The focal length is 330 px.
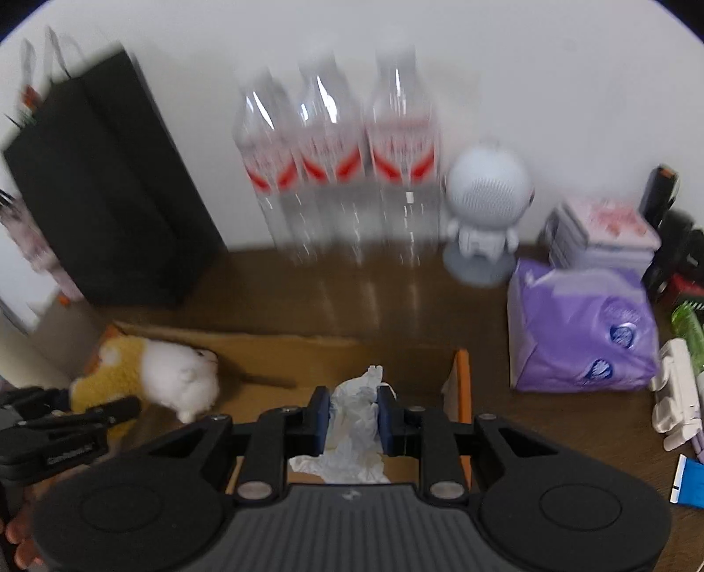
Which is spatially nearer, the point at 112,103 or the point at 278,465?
the point at 278,465

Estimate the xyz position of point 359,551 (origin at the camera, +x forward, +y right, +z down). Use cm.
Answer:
(4.1, 0.1, 3.6)

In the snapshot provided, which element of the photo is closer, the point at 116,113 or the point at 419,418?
the point at 419,418

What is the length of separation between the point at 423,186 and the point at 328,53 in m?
0.146

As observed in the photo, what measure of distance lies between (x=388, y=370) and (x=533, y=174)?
9.92 inches

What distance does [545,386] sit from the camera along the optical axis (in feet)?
0.729

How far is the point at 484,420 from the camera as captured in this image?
0.085 metres

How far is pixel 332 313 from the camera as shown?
1.081ft

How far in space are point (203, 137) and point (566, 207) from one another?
0.402m

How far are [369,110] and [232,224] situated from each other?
0.253m

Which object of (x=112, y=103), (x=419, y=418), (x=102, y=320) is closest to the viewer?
(x=419, y=418)

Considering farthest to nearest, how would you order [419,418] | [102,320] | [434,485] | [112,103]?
[102,320]
[112,103]
[419,418]
[434,485]

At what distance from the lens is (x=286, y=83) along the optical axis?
0.248 metres

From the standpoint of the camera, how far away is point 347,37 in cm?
20.9

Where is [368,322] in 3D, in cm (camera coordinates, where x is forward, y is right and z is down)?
(31.4, 1.5, 0.6)

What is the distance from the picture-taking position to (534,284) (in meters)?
0.216

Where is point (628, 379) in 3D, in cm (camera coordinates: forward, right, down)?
(19.2, 22.4, 5.2)

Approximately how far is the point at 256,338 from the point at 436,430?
0.582 ft

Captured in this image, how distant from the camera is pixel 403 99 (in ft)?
0.725

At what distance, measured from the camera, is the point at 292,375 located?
0.263 metres

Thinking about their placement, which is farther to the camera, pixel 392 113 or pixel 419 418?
pixel 392 113

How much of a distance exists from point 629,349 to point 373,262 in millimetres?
277

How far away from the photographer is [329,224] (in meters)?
0.335
